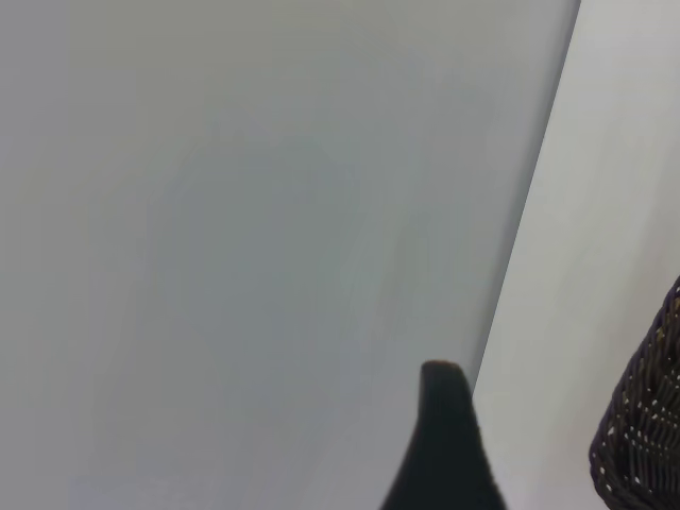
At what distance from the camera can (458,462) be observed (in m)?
0.091

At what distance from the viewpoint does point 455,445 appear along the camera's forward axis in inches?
3.77

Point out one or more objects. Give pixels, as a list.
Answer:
- black basket (642, 436)
